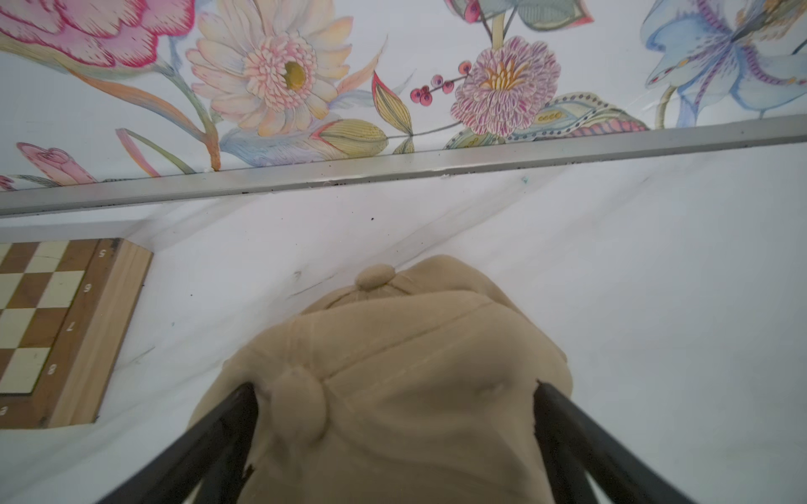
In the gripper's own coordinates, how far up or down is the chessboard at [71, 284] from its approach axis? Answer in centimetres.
Move the gripper 2.5 centimetres down.
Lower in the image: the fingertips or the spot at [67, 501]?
In the image, the spot at [67, 501] appears lower than the fingertips.
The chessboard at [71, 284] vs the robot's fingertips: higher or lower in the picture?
In the picture, the chessboard at [71, 284] appears higher than the robot's fingertips.
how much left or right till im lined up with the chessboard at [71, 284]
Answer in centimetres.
Estimate: 22.7 centimetres to the left.
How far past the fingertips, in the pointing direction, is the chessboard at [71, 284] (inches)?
3.9 inches along the approach axis.
